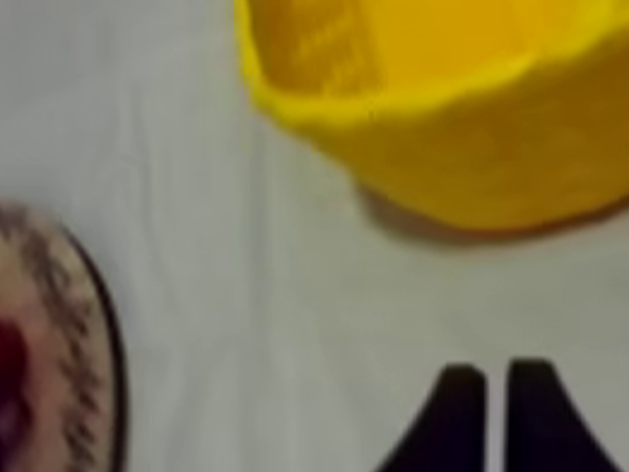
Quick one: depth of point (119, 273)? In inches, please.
Close to 16.7 inches.
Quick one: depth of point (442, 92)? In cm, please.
Close to 25.7 centimeters.
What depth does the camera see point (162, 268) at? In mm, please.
About 413 millimeters.
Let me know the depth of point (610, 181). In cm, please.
Somewhere near 31.3 centimeters.
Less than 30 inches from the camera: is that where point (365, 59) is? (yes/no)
Yes.
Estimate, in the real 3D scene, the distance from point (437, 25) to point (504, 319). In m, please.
Around 0.148 meters, point to point.
